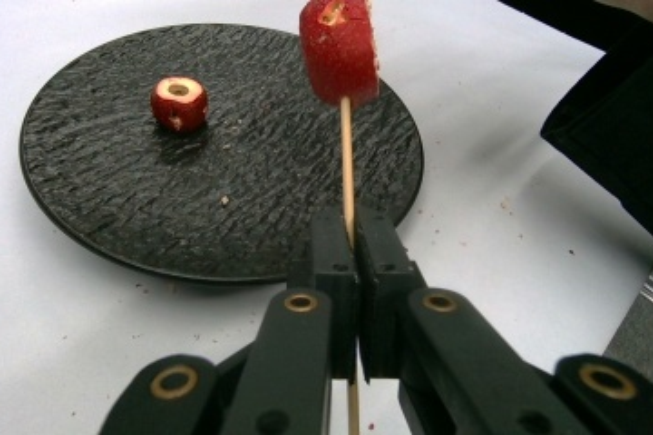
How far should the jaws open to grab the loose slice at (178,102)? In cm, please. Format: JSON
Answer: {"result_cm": 2.9}
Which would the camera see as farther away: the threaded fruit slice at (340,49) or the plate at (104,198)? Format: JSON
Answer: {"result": "plate"}
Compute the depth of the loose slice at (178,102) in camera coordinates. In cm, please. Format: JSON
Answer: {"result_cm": 20.9}
